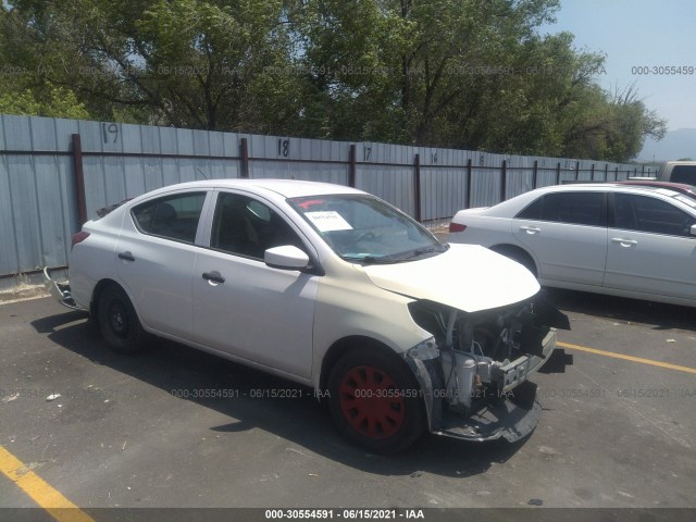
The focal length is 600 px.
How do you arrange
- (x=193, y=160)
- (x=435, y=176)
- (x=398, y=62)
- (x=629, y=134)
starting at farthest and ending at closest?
1. (x=629, y=134)
2. (x=398, y=62)
3. (x=435, y=176)
4. (x=193, y=160)

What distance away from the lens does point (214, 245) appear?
464cm

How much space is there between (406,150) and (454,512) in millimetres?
11766

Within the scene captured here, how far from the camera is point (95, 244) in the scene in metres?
5.45

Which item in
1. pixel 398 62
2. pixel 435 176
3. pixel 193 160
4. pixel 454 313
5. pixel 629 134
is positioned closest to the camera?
pixel 454 313

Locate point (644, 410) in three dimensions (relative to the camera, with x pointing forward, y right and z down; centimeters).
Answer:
(462, 228, 115)

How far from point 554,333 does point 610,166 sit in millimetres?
30874

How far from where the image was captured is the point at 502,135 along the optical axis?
27906mm

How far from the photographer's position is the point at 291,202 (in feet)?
14.5

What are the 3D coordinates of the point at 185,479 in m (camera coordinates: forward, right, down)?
(3.49, -0.95, 1.27)

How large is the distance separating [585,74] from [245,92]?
28226mm

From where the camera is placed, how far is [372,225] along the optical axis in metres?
4.66

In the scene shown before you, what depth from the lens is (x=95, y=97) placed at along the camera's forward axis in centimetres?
1845

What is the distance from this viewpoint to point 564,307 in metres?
7.76

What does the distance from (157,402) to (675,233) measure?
19.5 ft

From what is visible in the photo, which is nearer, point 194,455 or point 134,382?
point 194,455

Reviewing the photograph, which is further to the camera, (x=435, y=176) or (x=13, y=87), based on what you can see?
(x=13, y=87)

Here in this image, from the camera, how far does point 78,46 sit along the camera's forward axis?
55.3 feet

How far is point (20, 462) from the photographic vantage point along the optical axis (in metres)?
3.65

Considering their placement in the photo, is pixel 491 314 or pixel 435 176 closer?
pixel 491 314

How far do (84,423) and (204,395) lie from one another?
0.88 meters

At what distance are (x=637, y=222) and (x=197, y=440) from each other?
227 inches

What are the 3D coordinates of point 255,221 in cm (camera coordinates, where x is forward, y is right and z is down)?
(452, -70, -30)
